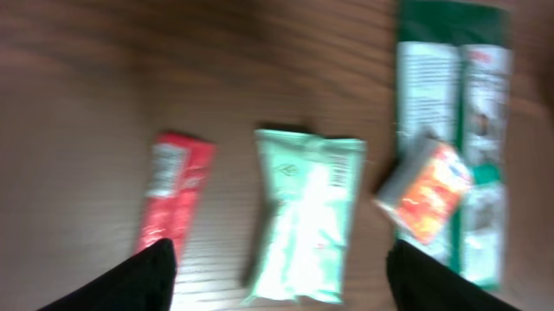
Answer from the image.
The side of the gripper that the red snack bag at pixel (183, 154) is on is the left.
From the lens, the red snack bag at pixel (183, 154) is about seven inches away.
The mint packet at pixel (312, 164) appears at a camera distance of eight inches.
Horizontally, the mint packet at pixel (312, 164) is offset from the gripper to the right.
